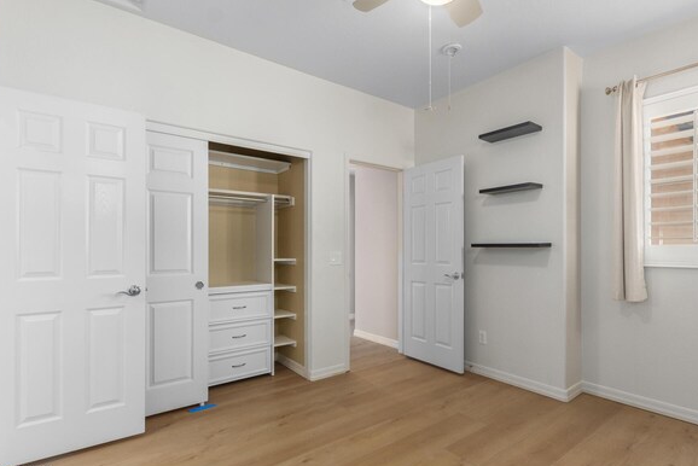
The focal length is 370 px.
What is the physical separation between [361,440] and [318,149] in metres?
2.46

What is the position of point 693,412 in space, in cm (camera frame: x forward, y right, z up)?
(253, 242, -126)

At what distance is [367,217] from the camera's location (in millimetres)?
5000

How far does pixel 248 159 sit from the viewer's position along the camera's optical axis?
11.9 feet

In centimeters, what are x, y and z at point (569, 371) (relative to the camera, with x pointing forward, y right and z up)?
(296, 180, -113)

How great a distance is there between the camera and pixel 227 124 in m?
3.04

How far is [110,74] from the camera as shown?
2537 millimetres

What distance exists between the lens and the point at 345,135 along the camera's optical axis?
3.73m

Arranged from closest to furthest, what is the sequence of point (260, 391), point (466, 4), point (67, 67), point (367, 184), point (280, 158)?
point (466, 4)
point (67, 67)
point (260, 391)
point (280, 158)
point (367, 184)

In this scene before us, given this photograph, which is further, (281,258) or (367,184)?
(367,184)

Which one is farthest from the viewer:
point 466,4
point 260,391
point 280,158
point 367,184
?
point 367,184

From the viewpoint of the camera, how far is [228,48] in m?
3.06

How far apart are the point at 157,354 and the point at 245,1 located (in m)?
2.53

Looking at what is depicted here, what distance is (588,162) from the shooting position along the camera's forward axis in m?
3.10

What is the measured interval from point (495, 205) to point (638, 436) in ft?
6.53

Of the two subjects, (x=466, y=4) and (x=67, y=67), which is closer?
(x=466, y=4)

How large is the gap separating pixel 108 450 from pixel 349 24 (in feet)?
10.5

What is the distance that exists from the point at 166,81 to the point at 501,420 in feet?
11.4

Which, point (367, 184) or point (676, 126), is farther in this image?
point (367, 184)

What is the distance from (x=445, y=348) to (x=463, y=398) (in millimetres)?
716

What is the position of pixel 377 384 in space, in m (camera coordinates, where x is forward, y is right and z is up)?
(3.30, 0.26, -1.36)

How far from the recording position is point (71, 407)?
2.19 meters

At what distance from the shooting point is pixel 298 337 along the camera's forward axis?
3.60m
